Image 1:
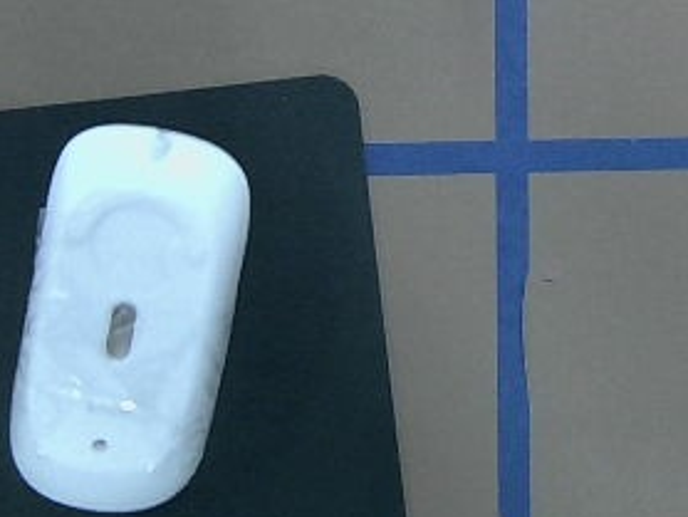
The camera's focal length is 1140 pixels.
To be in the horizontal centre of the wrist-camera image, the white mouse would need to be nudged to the right.
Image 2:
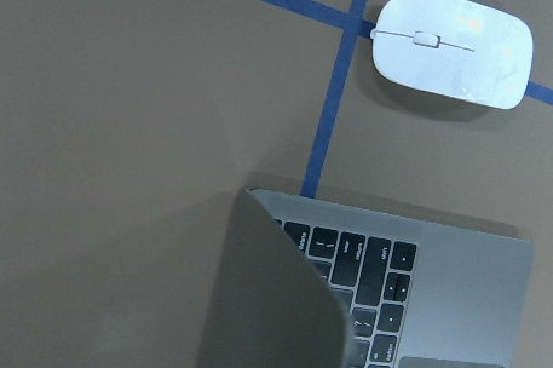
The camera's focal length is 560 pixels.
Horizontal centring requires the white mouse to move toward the left.
